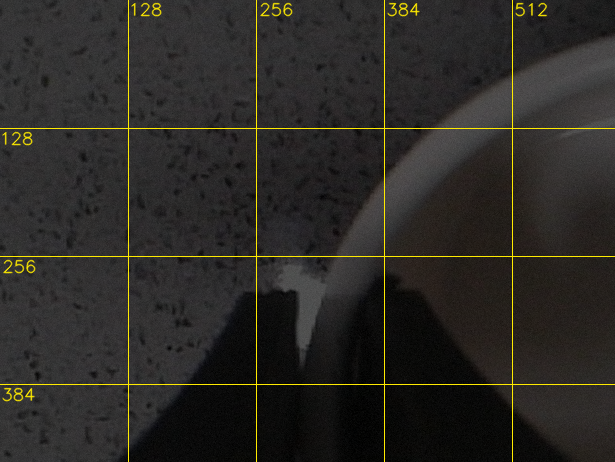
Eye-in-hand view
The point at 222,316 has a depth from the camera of 8 inches.
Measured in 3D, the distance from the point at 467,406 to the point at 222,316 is 5 inches.
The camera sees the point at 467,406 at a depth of 4 inches.
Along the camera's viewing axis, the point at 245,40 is 8 inches out.
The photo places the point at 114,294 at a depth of 9 inches.
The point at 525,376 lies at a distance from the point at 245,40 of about 4 inches.
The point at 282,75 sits 8 inches from the camera.
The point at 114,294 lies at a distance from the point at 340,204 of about 2 inches.
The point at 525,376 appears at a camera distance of 7 inches.
